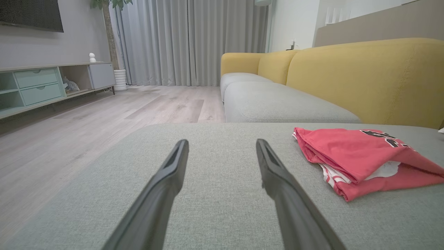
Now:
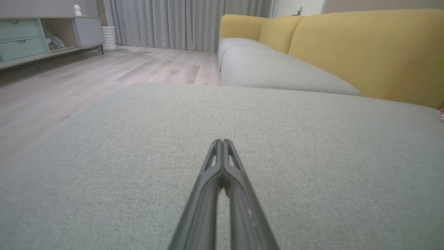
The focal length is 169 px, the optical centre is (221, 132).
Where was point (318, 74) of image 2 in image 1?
[315, 103]
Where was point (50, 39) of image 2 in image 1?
[67, 84]
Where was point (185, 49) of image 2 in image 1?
[189, 85]
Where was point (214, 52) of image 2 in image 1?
[217, 86]
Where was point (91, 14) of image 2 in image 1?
[104, 60]
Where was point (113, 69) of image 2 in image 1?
[124, 107]
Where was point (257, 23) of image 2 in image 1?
[255, 58]
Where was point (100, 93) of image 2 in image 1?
[111, 131]
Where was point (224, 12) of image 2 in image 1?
[224, 50]
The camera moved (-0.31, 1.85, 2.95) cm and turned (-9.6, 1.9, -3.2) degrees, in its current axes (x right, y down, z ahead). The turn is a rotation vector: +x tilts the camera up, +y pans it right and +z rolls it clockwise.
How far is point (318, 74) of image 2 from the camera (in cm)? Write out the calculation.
Same point in image 1: (315, 103)
Lens distortion: small
Without the rotation = (315, 103) rotated by (9.6, -1.9, 3.2) degrees = (314, 79)
Shift in y = 79 - 74 = 5 px, too small to triangulate
Depth by eye ≈ 77.4 cm
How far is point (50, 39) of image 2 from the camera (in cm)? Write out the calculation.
Same point in image 1: (67, 84)
Lens distortion: too large to triangulate
Depth by eye ≈ 171.6 cm
